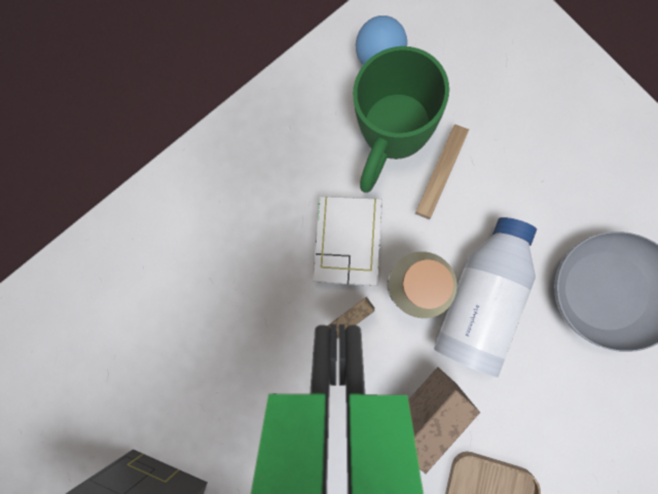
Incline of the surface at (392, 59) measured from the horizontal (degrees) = 89
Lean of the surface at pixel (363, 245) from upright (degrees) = 90
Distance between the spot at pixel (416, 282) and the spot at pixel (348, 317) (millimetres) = 69
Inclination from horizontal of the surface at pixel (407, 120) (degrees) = 0
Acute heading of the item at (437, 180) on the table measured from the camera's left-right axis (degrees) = 66
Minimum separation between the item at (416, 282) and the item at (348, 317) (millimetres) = 16
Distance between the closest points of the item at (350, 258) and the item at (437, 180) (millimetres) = 29
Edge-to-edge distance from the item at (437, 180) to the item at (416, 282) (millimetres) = 36
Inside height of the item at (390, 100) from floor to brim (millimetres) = 62
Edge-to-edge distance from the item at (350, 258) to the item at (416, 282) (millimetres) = 8
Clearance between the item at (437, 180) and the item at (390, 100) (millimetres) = 14
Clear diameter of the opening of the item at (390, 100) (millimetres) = 65
